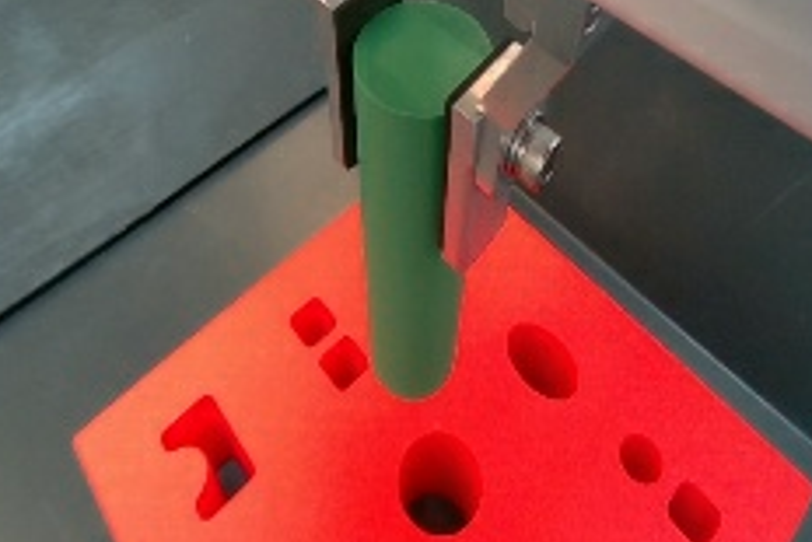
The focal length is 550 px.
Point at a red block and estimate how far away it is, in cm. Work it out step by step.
Location: (575, 536)
Endpoints: (89, 477), (803, 477)
Apparent size = 803 - 89 = 714 px
Actual size ≈ 30.2 cm
Distance from the camera = focal length * actual size / apparent size = 550 * 30.2 / 714 = 23.3 cm
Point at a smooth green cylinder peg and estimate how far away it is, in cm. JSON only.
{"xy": [411, 61], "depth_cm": 12.2}
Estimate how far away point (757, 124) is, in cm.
26.7
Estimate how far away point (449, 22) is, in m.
0.128
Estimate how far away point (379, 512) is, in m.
0.223
